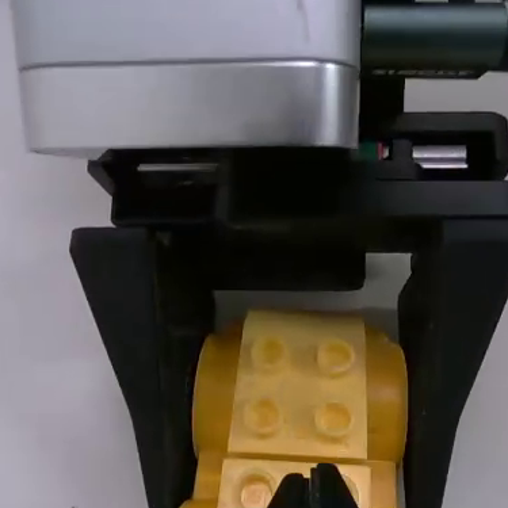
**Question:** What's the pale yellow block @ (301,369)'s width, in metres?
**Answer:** I'd say 0.032 m.

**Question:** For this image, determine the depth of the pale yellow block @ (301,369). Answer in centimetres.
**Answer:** It's roughly 13.4 cm from the lens.

